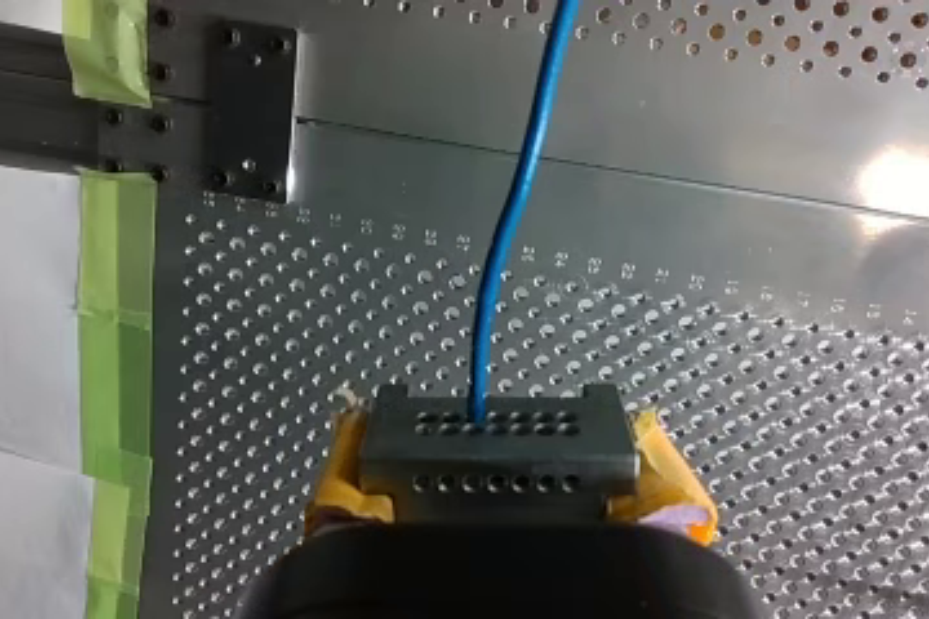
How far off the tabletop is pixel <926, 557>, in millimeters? 0
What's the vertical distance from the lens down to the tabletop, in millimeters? 457
